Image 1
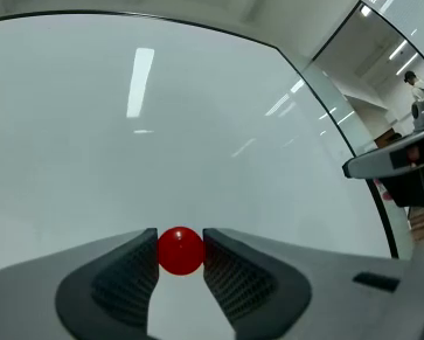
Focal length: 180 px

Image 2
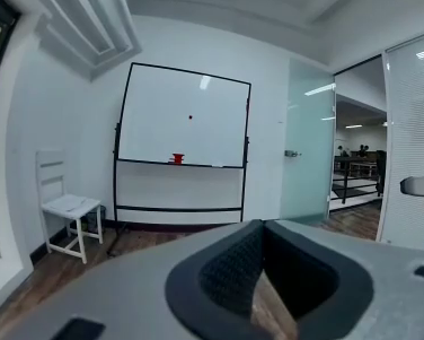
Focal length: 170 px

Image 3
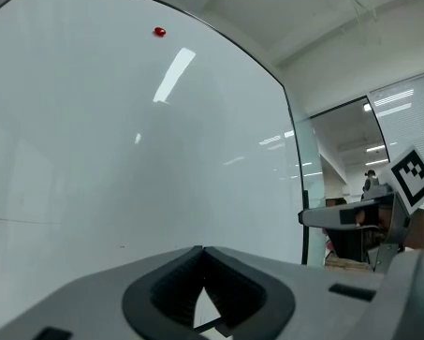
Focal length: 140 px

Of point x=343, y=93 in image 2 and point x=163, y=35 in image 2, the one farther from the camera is point x=343, y=93 in image 2.
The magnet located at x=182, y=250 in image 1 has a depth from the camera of 10.7 cm.
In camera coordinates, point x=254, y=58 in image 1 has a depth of 48.0 cm.
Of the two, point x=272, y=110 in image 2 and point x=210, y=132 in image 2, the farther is point x=272, y=110 in image 2.
